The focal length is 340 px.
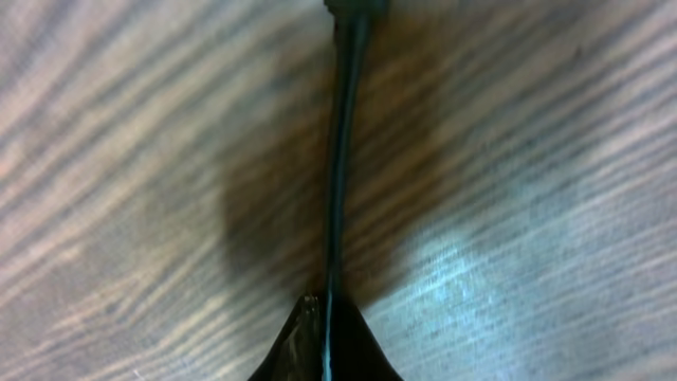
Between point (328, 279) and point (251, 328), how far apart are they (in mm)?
32

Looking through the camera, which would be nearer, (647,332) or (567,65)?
(567,65)

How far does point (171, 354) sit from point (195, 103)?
0.09m

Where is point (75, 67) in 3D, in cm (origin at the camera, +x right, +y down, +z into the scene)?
(-5.7, -2.7, 7.5)

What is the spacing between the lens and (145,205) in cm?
8.9

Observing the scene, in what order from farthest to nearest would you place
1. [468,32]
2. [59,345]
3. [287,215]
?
[59,345] → [287,215] → [468,32]

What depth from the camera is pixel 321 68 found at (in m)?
0.07

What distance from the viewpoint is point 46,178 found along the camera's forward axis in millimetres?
88

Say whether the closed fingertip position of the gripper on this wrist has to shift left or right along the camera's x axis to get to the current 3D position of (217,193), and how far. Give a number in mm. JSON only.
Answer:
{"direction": "left", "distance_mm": 29}

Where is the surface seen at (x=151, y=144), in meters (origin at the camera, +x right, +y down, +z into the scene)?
(-0.044, -0.011, 0.081)

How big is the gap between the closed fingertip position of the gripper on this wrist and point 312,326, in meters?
0.02

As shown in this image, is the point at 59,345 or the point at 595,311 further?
the point at 59,345

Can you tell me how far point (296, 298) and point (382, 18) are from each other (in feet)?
0.24

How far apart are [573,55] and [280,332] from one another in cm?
9.9

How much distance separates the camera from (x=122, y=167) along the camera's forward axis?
0.277ft

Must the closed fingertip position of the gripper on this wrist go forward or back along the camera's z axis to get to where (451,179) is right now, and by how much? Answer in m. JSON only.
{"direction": "back", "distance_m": 0.017}

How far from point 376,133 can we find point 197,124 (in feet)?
0.13

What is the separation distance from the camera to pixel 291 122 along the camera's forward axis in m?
0.08

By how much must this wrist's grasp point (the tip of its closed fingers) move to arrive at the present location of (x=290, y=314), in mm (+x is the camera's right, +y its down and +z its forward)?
(-13, 2, 4)

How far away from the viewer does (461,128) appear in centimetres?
7.3

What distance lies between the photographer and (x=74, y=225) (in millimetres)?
94

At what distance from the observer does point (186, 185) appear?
3.35 inches

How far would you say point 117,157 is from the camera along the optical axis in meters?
0.08

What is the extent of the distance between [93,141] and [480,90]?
0.293ft

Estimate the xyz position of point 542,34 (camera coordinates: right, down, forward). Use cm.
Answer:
(3.9, -2.9, 6.4)

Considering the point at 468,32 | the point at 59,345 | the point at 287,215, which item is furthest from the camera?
the point at 59,345

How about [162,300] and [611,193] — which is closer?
[611,193]
